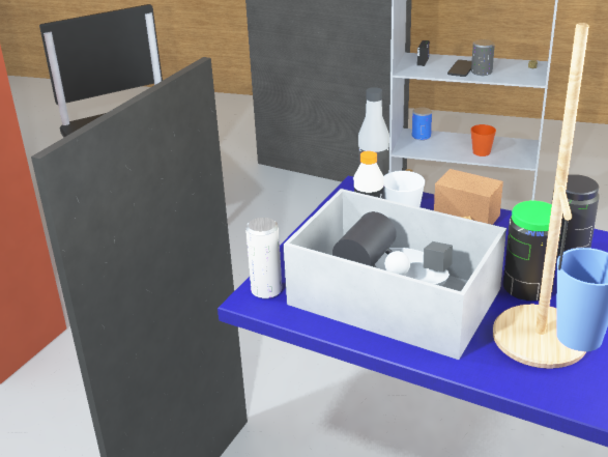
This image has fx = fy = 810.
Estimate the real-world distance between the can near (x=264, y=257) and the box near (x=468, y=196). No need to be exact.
43 centimetres

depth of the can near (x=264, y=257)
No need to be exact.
132 centimetres

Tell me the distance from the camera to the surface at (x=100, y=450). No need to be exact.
176 centimetres

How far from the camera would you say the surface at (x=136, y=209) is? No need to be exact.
165 centimetres

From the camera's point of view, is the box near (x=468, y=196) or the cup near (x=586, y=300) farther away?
the box

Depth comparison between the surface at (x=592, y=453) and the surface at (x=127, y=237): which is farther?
the surface at (x=592, y=453)

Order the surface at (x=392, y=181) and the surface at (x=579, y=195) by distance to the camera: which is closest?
the surface at (x=579, y=195)

